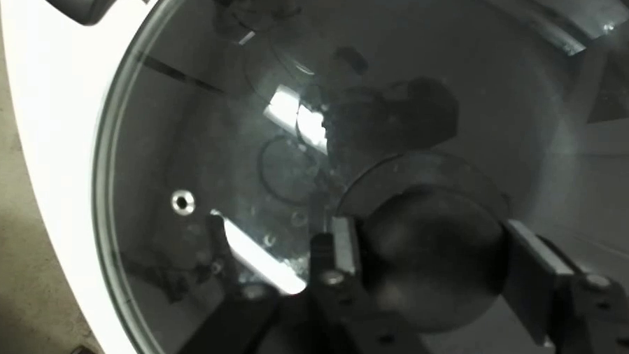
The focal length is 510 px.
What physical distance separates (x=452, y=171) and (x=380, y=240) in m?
0.03

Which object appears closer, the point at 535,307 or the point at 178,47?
the point at 535,307

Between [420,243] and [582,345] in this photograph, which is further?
[420,243]

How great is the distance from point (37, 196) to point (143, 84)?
16.2 centimetres

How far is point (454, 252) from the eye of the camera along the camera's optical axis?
14.9 centimetres

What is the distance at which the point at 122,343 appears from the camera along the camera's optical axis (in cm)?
35.0

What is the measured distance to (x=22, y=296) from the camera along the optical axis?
3.858ft

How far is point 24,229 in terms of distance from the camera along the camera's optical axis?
3.769 ft

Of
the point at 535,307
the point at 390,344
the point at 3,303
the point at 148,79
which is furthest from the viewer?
the point at 3,303

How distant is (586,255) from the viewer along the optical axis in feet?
0.84

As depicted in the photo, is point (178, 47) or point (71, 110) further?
point (71, 110)

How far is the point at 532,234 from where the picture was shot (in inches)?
5.95

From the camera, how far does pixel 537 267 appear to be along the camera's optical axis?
0.13 metres

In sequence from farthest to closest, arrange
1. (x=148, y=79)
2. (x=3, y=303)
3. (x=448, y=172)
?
1. (x=3, y=303)
2. (x=148, y=79)
3. (x=448, y=172)

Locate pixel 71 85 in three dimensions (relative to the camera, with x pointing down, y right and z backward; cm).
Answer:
(-5.3, -14.1, -30.5)

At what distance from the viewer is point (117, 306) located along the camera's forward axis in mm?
222

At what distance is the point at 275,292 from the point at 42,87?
25.3 centimetres

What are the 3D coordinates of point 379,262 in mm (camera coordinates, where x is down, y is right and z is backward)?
(25, 19, -149)

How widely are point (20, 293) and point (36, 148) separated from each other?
1030mm

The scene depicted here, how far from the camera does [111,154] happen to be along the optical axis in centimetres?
21.4

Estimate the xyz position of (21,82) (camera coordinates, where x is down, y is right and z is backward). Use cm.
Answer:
(-5.4, -17.0, -30.6)

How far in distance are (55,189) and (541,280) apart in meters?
0.29

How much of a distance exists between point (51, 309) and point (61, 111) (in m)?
1.03
